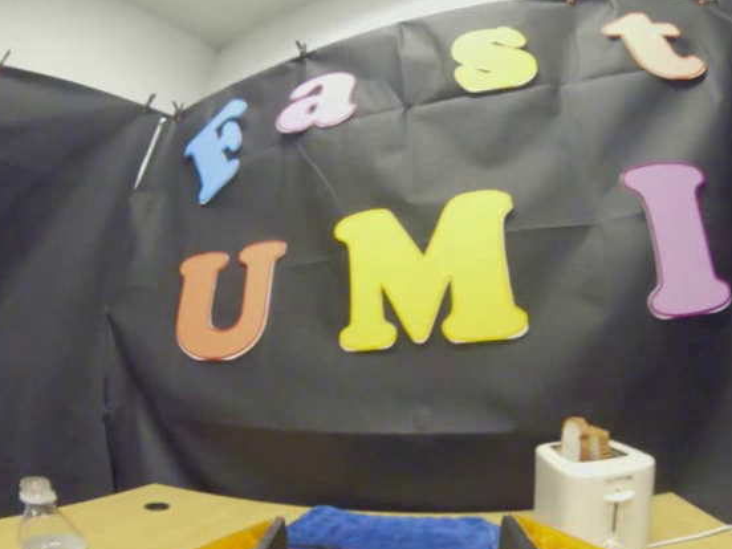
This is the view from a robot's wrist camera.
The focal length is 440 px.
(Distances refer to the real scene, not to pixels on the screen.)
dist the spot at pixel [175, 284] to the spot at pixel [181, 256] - 0.092 metres
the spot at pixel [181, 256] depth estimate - 1.098 metres
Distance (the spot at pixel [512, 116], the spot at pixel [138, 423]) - 1.235 metres
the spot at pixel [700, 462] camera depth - 0.469 metres
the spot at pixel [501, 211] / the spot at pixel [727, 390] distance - 0.537 metres
